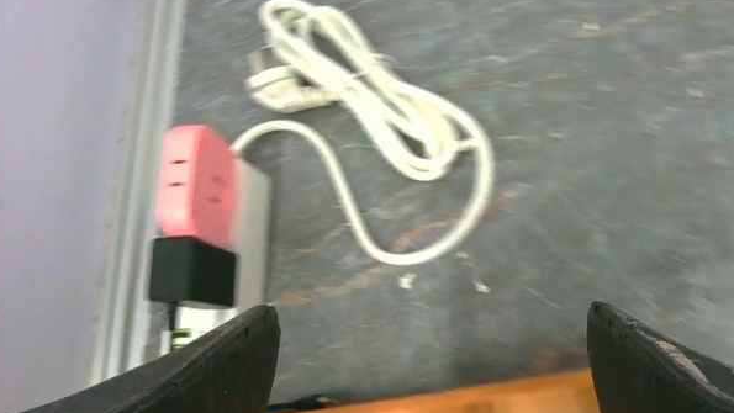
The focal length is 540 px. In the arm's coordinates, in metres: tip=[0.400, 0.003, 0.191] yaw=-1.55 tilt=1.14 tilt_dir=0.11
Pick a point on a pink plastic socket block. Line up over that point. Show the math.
Pink plastic socket block: at (199, 163)
Going straight down, the gripper lands at: (491, 352)
Offset right in the image ≈ -0.147 m
Offset up in the image ≈ 0.099 m
Image right, in the arm's axes = (cos(yaw), sin(yaw)) = (cos(-1.55), sin(-1.55)) = (0.021, -1.000)
Image up, in the arm's axes = (-sin(yaw), cos(yaw)) = (1.000, 0.021)
Move = offset right * image right + offset up * image up = -0.147 * (0.021, -1.000) + 0.099 * (1.000, 0.021) = (0.096, 0.149) m
Goal = tip + move = (0.400, 0.003) + (0.096, 0.149) = (0.496, 0.152) m
Distance to move = sqrt(0.096^2 + 0.149^2) = 0.177 m
Lined up to begin with (within 0.02 m)? 0.177 >= 0.02, so no
